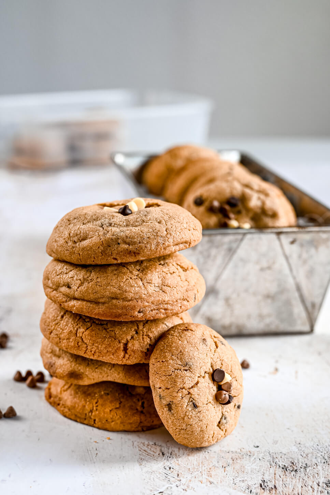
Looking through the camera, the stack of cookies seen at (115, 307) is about 354 mm away.
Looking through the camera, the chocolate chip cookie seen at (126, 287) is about 355 mm away.
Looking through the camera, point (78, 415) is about 383 mm away.
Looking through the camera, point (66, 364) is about 377 mm away.
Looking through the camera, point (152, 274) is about 362 mm away.
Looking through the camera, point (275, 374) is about 431 mm away.
